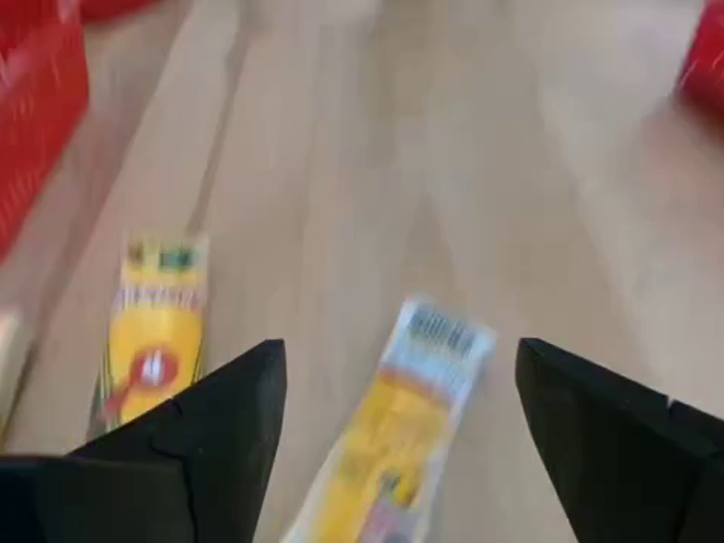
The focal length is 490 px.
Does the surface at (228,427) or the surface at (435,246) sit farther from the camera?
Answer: That's the surface at (435,246).
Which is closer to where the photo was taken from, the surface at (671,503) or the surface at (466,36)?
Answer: The surface at (671,503) is closer to the camera.
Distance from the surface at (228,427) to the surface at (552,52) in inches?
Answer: Estimated: 14.4 inches.
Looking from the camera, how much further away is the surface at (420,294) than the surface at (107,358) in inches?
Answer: 2.0 inches, approximately.
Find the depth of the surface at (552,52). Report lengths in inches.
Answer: Close to 13.8 inches.
